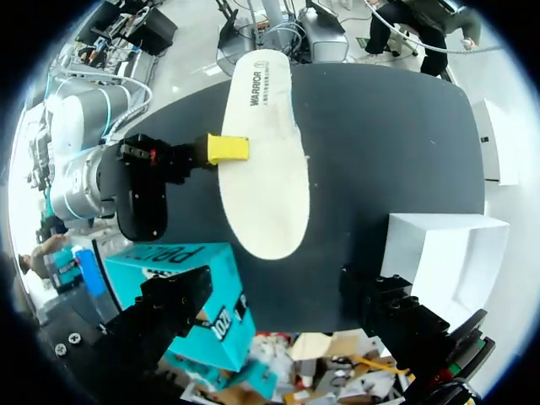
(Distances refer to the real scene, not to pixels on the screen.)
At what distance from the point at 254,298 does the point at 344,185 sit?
34.5 cm

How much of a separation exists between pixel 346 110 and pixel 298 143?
24.6 centimetres

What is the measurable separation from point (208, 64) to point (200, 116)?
4.109 ft

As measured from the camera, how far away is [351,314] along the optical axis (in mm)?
374

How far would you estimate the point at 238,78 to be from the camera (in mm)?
161

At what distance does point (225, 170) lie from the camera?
162 mm

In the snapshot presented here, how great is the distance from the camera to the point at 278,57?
0.158 metres

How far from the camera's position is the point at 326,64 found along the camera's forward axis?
0.989ft

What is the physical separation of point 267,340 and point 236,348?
1.040m

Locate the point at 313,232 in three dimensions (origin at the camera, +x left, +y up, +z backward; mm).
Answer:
(-80, -52, -365)

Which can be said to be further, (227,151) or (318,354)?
(318,354)

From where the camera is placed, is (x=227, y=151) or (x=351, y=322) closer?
(x=227, y=151)

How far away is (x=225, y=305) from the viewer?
31.9 cm

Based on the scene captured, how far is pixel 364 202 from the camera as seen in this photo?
0.336 m

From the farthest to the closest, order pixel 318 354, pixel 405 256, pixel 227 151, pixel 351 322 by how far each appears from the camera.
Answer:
pixel 318 354 > pixel 351 322 > pixel 405 256 > pixel 227 151

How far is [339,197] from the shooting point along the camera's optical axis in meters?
0.345

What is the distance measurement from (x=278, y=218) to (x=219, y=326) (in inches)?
10.54

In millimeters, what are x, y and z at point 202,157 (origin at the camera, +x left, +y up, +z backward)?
(67, 46, -149)

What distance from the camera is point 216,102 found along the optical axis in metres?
0.361

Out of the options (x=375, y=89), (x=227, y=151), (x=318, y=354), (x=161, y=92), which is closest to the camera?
(x=227, y=151)

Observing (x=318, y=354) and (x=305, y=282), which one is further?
(x=318, y=354)

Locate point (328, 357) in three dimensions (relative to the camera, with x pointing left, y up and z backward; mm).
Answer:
(-483, -1352, -1135)

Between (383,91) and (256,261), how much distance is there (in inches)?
19.58
